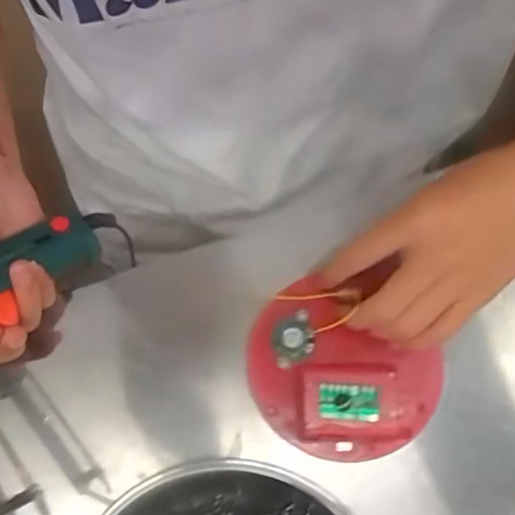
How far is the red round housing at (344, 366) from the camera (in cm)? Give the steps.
Edge pixels: (379, 262), (378, 458)
Actual span ≈ 12.7 cm
Apparent span = √((379 − 378)² + (458 − 262)²) = 196 px
Focal length ≈ 590 px
Depth = focal length × actual span ÷ apparent span = 590 × 12.7 ÷ 196 = 38.2 cm
